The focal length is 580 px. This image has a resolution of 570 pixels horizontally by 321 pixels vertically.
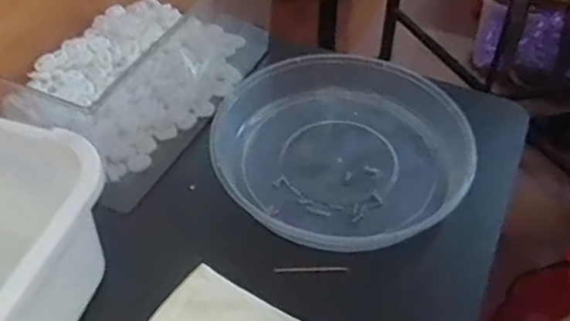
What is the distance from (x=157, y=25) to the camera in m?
0.666

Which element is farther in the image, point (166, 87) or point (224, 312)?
point (166, 87)

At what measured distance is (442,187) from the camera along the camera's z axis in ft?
1.763

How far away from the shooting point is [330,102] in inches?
24.34

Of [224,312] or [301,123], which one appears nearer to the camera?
[224,312]

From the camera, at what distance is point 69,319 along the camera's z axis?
0.460 meters

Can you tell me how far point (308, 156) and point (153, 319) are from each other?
0.707 ft

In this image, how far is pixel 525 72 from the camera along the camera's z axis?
182.0 cm

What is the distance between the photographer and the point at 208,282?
46.6 cm

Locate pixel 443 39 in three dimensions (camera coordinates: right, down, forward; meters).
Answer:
(0.592, -0.451, 2.170)

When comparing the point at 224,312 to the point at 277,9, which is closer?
the point at 224,312

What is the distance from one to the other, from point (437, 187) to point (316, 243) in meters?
0.134

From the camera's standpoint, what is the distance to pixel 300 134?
23.37 inches

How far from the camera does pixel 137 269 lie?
0.514 m

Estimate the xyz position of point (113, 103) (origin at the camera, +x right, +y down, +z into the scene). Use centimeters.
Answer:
(-17.2, -5.7, 58.6)

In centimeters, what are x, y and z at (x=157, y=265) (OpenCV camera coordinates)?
(-11.5, 9.6, 52.9)

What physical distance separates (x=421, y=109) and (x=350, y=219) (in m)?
0.158

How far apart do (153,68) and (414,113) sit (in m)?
0.276

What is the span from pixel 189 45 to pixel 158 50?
47mm

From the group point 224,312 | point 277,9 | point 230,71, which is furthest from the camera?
point 277,9

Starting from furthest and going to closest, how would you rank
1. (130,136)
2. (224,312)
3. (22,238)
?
(130,136)
(22,238)
(224,312)

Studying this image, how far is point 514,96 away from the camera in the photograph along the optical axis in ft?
6.226

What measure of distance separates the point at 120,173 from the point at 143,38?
0.568ft
